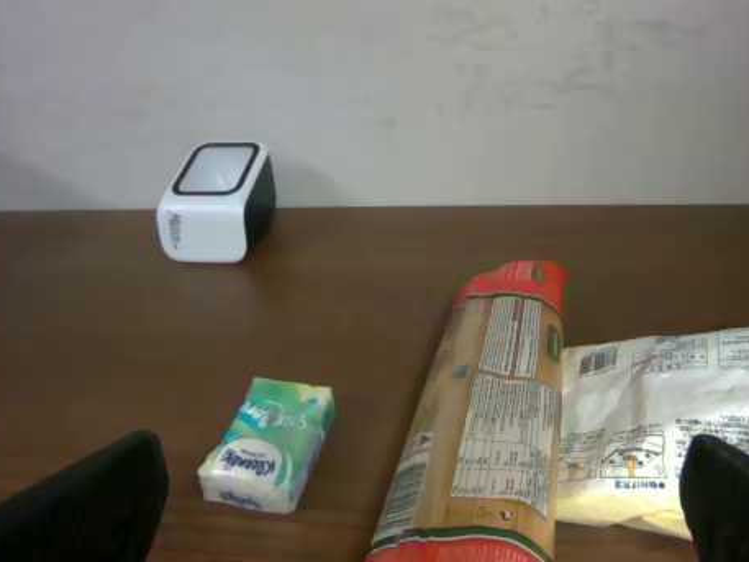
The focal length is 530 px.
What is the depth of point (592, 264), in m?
0.494
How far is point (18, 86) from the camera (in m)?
0.600
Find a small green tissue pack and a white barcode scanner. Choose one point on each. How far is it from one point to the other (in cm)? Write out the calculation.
Small green tissue pack: pixel (253, 472), depth ≈ 27.2 cm
White barcode scanner: pixel (217, 208), depth ≈ 50.0 cm
Offset in the image plane ≈ 19.2 cm
Depth offset = 50.0 - 27.2 = 22.8 cm
Total distance = √(offset in the image plane² + depth offset²) = √(19.2² + 22.8²) = 29.8 cm
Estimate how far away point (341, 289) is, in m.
0.475
